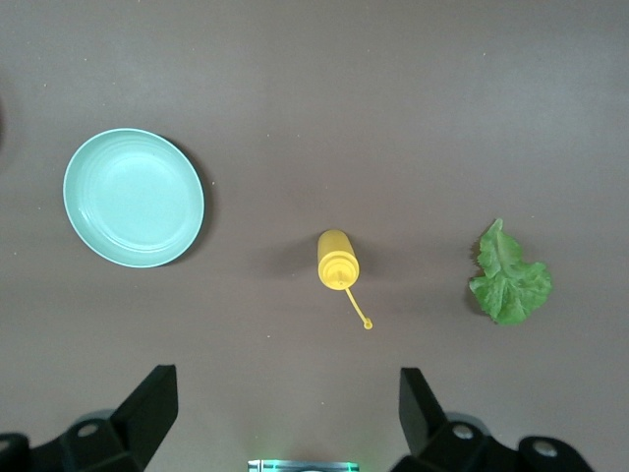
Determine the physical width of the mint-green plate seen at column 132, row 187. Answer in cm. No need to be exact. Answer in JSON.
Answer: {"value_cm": 20}
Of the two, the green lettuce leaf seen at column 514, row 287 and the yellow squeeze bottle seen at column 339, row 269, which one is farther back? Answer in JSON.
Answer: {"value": "green lettuce leaf"}
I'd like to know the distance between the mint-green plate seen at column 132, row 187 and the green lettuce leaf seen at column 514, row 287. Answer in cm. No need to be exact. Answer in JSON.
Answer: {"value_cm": 59}
